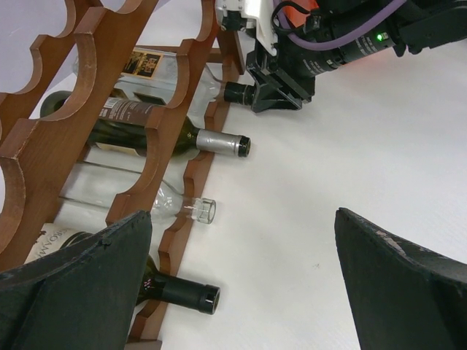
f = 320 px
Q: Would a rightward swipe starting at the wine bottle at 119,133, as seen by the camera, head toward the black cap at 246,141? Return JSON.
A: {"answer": "yes"}
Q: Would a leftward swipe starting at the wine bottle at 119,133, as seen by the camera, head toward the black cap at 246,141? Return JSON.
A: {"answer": "no"}
